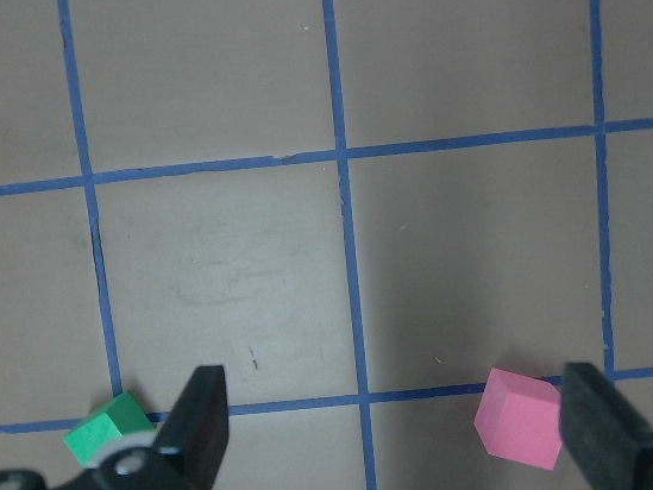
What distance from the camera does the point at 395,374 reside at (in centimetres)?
53.2

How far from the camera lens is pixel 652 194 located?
500mm

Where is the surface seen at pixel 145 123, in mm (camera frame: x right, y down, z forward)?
(-165, -111, 515)

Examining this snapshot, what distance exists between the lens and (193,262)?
1.735ft

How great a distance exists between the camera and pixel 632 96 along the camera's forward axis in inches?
19.31

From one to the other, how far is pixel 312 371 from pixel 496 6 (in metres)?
0.376

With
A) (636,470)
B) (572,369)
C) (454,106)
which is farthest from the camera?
(454,106)

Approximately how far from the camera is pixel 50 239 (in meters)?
0.533

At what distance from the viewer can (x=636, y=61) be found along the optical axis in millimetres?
487

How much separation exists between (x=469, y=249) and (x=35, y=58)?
1.419 ft

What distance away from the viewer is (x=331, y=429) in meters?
0.542

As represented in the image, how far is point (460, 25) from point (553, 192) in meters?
0.173

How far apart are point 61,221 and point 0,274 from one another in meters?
0.079

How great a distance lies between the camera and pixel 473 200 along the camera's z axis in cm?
50.8

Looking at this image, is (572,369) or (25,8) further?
(25,8)

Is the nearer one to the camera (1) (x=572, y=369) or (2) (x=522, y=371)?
(1) (x=572, y=369)

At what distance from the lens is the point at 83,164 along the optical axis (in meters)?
0.523

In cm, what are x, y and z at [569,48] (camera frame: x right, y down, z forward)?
(21.8, -17.7, 48.8)

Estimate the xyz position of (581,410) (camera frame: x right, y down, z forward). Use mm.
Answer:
(60, 39, 129)

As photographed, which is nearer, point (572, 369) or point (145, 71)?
point (572, 369)

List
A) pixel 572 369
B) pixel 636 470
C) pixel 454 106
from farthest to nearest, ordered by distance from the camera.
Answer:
pixel 454 106
pixel 572 369
pixel 636 470

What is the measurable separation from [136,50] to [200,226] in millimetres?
168

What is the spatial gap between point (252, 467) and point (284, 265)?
0.668 feet
